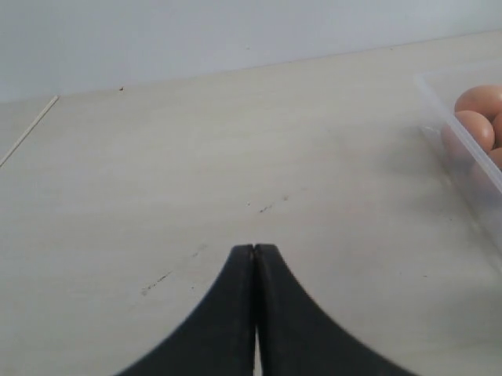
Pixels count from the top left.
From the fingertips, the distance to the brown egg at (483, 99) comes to 34.0 cm.
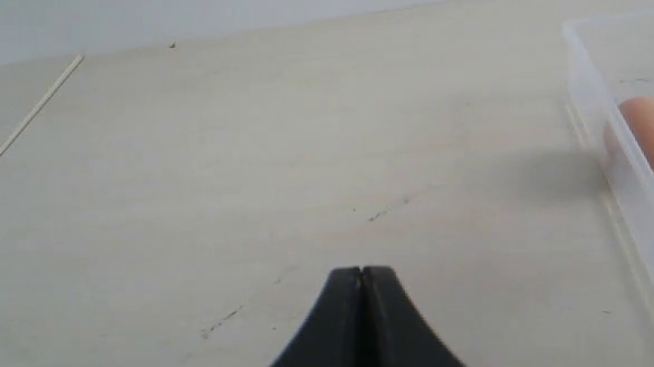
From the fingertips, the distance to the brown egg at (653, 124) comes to 29.2 cm.
